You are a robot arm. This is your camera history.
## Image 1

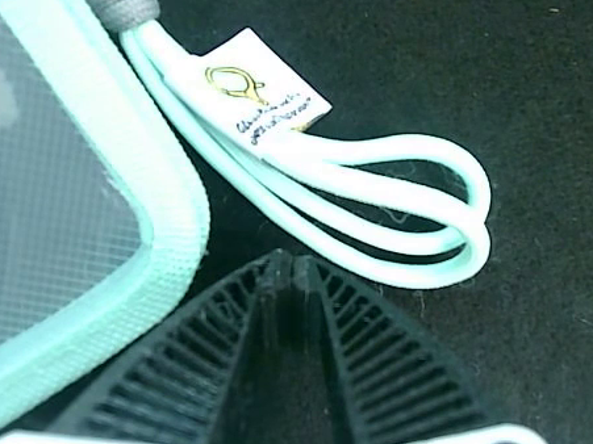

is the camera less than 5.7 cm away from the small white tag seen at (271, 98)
No.
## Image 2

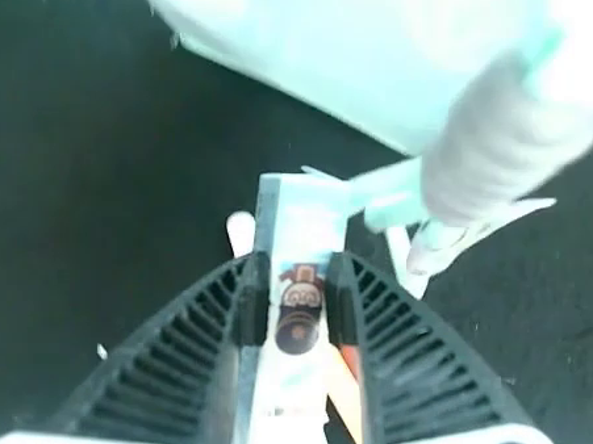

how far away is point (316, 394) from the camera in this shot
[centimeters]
14
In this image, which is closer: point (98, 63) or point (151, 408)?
point (151, 408)
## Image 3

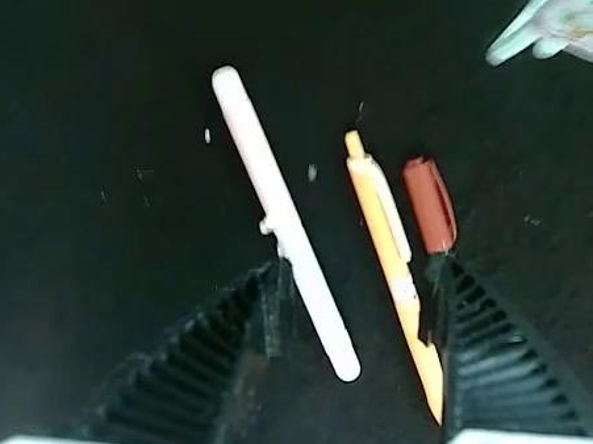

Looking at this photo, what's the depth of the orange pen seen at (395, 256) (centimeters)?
26
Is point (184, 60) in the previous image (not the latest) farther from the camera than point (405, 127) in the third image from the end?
Yes.
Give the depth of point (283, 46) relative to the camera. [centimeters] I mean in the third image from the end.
15
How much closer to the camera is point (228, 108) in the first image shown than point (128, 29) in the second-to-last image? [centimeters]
14
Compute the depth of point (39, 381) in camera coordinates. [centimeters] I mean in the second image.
22
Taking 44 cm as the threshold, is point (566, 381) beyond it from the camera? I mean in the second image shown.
No.
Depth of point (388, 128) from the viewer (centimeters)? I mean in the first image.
15
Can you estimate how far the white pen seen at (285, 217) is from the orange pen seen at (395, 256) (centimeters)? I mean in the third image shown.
5
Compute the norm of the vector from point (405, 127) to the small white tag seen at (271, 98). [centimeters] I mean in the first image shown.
4
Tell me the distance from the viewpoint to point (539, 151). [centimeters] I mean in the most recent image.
26
